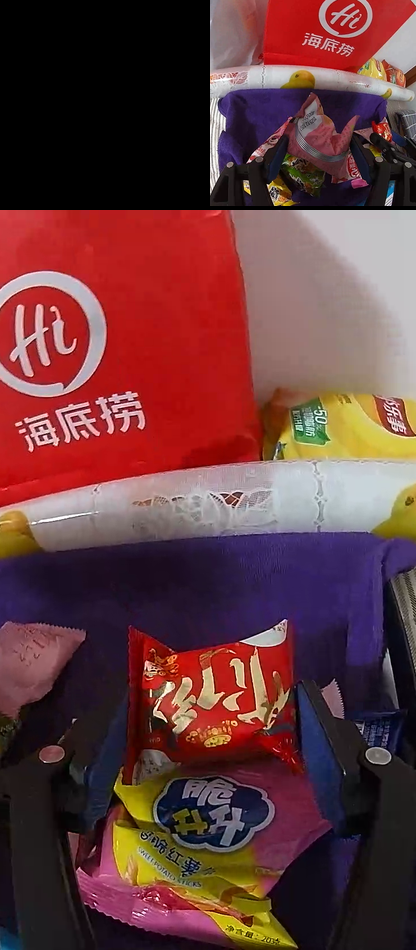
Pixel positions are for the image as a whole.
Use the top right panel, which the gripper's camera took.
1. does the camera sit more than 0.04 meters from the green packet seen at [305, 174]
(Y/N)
Y.
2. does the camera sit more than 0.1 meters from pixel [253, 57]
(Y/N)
Y.
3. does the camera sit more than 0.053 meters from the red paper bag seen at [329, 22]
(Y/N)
Y.
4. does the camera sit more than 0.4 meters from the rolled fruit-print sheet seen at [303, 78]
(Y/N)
N.
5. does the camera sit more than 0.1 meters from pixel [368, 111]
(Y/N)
Y.
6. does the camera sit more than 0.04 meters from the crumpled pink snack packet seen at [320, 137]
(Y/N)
Y.
